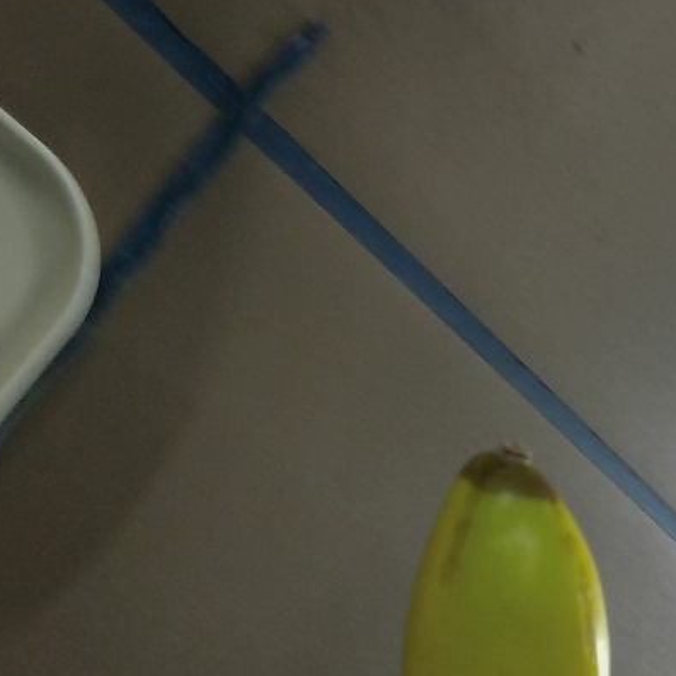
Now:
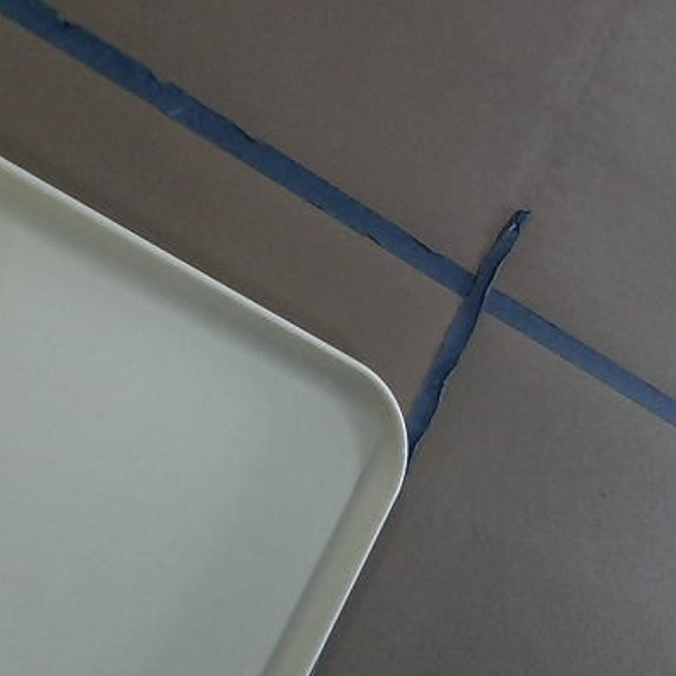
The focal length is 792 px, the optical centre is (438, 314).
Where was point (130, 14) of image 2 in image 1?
out of view
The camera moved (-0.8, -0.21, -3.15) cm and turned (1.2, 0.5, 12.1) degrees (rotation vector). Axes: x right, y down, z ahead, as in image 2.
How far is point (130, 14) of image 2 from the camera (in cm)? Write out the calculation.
Same point in image 1: out of view, so can't triangulate
Depth by eye ≈ 25.0 cm
